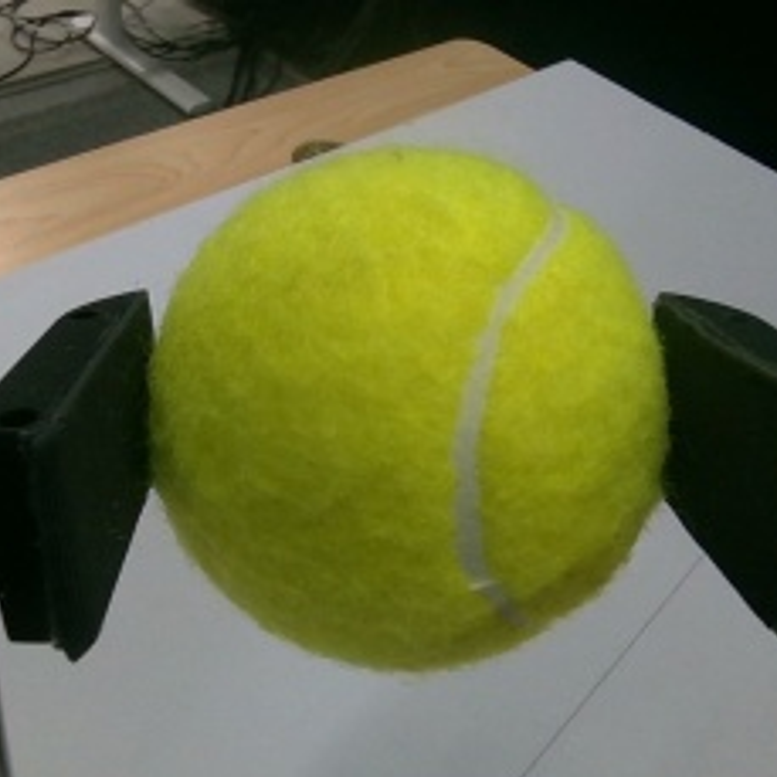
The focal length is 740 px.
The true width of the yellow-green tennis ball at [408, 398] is 2.6 in.
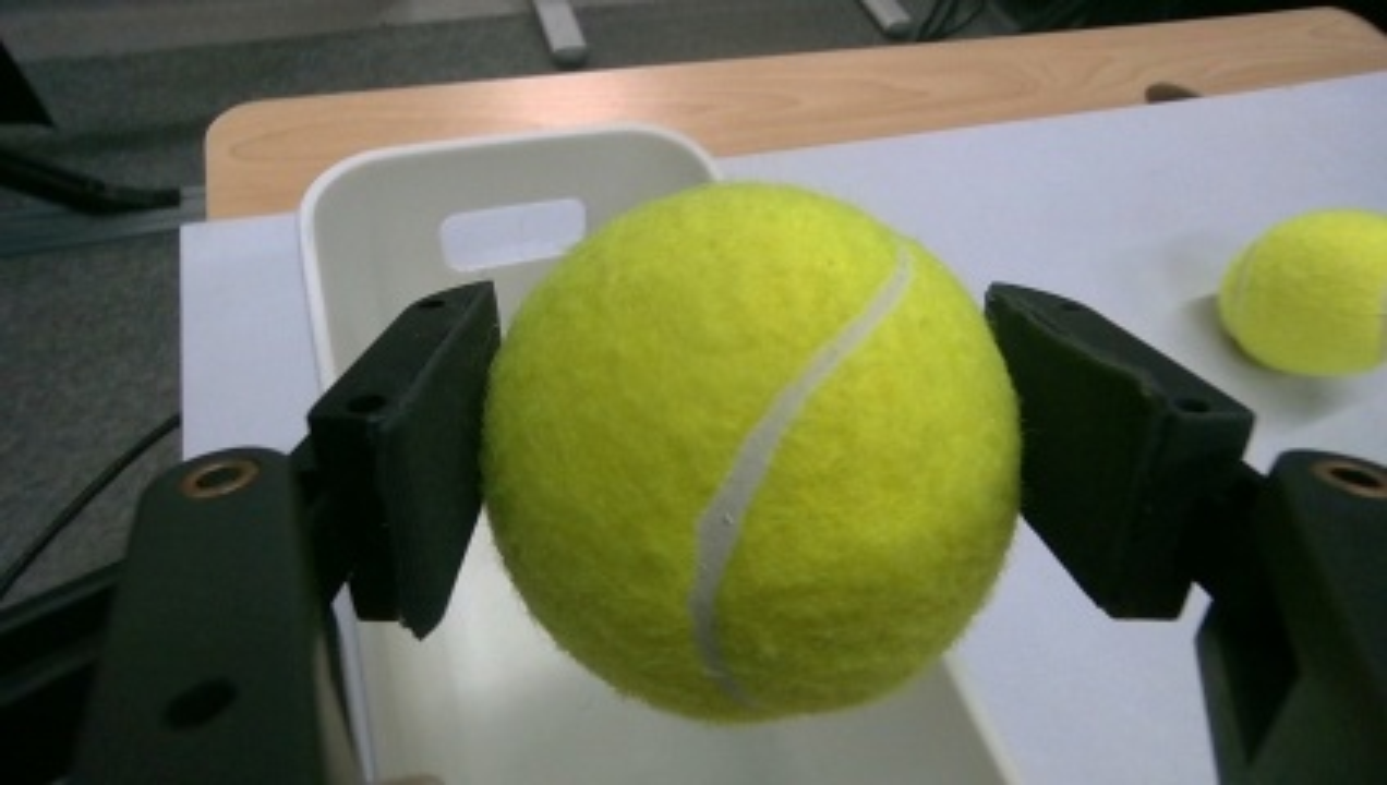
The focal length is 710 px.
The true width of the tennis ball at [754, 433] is 2.6 in.
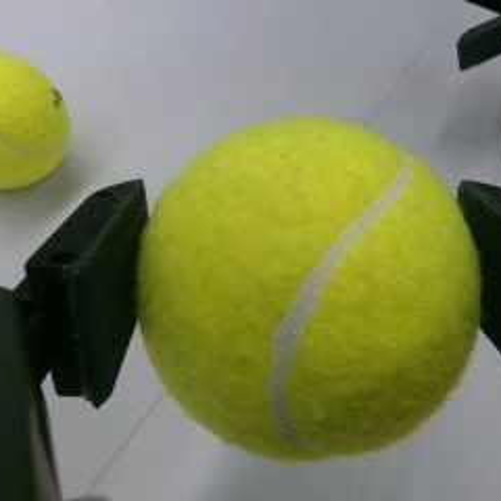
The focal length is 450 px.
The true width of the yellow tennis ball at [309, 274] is 2.6 in.
